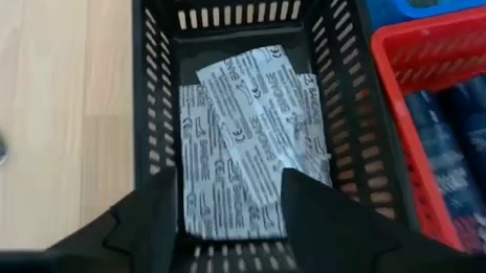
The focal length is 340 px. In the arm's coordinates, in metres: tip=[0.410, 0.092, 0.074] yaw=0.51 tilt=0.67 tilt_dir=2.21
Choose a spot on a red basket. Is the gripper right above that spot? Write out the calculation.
Red basket: at (434, 51)
Going straight down, the gripper lands at: (234, 202)
Error right in the picture ≈ 0.102 m
Error up in the picture ≈ 0.071 m
Picture right, in the arm's axes = (cos(yaw), sin(yaw)) = (cos(0.51), sin(0.51)) = (0.873, 0.488)
Picture up, in the arm's axes = (-sin(yaw), cos(yaw)) = (-0.488, 0.873)
Move = error right × picture right + error up × picture up = 0.102 × (0.873, 0.488) + 0.071 × (-0.488, 0.873) = (0.054, 0.112) m
Target = tip + move = (0.410, 0.092) + (0.054, 0.112) = (0.464, 0.204) m
Length of the move = √(0.054² + 0.112²) = 0.124 m
Lined up (within 0.02 m)? 0.124 ≥ 0.02, so no
